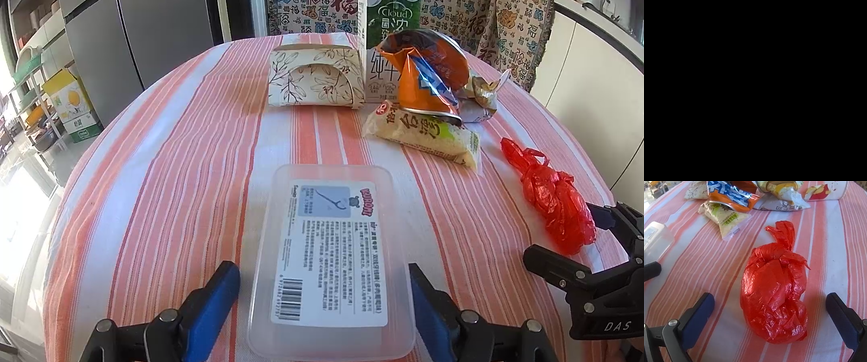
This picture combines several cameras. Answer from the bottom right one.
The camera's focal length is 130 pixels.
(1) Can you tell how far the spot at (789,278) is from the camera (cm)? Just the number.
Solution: 8.9
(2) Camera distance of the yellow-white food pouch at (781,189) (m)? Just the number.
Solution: 0.135
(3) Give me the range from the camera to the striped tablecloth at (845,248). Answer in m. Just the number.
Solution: 0.123
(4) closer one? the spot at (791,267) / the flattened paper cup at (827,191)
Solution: spot at (791,267)
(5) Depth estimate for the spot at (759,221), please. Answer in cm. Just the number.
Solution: 15.9
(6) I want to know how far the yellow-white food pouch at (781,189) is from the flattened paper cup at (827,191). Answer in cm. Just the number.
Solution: 8.5
